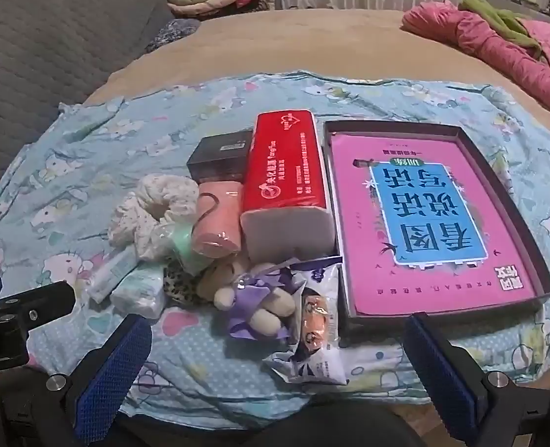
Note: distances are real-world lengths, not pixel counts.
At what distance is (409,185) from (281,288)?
0.736 feet

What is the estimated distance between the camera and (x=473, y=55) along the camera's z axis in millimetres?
761

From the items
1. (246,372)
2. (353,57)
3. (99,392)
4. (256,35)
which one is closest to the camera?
(99,392)

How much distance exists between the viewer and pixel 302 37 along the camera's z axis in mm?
928

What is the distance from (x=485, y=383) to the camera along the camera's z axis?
0.205ft

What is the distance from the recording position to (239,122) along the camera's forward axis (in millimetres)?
532

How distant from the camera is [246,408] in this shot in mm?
224

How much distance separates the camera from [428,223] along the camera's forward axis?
0.311 metres

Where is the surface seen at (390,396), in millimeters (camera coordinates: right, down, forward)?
(98, 145, 213)

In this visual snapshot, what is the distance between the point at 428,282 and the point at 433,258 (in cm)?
3.0

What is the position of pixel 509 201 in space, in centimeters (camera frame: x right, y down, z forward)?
(28.3, -2.8, 28.6)

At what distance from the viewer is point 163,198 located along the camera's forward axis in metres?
0.309

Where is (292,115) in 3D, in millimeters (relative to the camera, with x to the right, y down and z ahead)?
(20, -128, 344)

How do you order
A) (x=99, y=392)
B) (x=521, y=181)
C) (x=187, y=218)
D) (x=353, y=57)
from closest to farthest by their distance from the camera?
(x=99, y=392)
(x=187, y=218)
(x=521, y=181)
(x=353, y=57)

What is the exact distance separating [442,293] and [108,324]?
329mm

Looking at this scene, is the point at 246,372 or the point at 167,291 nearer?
the point at 246,372

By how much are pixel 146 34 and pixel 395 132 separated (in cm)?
141.2

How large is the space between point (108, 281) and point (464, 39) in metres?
1.177

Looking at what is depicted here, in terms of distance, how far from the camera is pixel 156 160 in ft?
1.546

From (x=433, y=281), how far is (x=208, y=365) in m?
0.223

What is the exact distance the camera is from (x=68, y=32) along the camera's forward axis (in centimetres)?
72.0

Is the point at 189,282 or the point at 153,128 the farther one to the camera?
the point at 153,128

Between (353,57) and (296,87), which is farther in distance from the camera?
(353,57)
